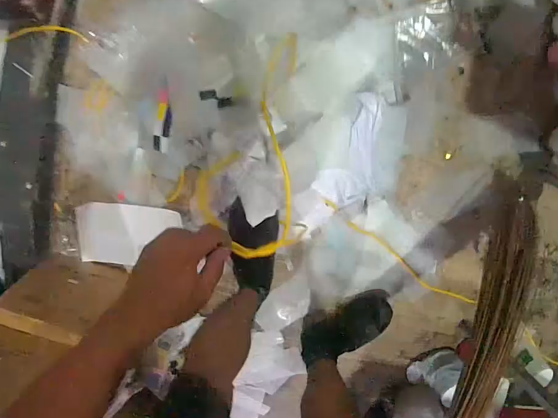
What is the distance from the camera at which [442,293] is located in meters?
0.98

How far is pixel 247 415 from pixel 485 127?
1.20 m

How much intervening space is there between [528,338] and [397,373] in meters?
0.47

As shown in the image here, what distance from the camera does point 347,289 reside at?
39.10 inches

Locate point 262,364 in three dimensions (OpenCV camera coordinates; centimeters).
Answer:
(-5.1, 47.9, 110.8)

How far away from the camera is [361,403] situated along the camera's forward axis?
104.1cm

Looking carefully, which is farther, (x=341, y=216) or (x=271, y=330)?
(x=271, y=330)

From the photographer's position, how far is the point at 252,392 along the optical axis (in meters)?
1.15

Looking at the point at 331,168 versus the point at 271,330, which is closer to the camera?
the point at 331,168

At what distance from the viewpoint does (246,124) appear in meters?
0.82

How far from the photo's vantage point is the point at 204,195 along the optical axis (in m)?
0.88

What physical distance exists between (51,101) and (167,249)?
752mm

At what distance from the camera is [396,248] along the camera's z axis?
951 millimetres

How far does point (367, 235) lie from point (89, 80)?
80.4 cm

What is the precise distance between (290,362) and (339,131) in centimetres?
67.5

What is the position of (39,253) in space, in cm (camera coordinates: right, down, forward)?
(-69.2, 10.8, 93.7)

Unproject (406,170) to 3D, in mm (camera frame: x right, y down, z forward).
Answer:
(305, -98, 882)

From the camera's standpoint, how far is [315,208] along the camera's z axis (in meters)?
0.91

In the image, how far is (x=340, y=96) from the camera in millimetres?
808

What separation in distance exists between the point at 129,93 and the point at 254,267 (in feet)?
1.76
